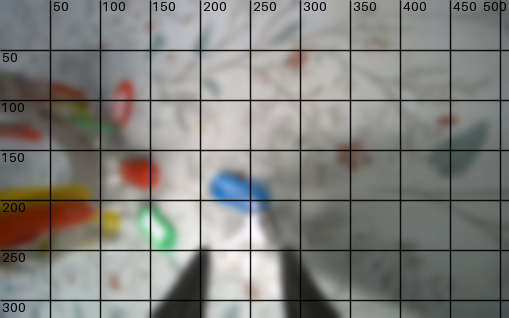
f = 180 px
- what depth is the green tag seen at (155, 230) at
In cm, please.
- 16 cm
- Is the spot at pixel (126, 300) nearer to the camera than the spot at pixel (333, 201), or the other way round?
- the spot at pixel (333, 201)
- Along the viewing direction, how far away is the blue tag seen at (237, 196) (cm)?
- 14 cm
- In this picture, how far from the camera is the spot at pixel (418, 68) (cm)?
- 11 cm
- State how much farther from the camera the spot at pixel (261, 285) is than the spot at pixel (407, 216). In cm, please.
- 3 cm
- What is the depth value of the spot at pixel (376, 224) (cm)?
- 11 cm
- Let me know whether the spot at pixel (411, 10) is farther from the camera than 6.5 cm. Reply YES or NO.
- YES
